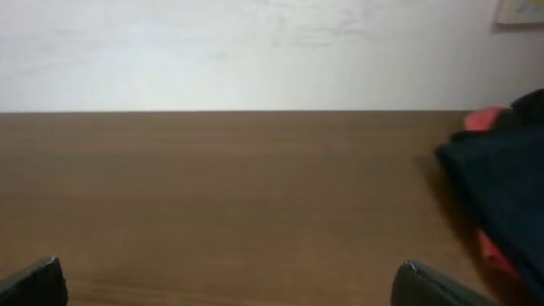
Question: How far am I from the dark blue garment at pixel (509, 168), measured at the fingertips, in centimetres?
Answer: 40.9 centimetres

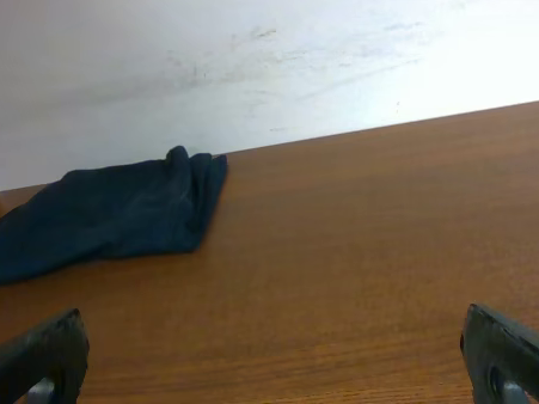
Question: How far am I from the dark blue garment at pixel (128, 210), measured at the fingertips, in centimetres?
Answer: 43.3 centimetres

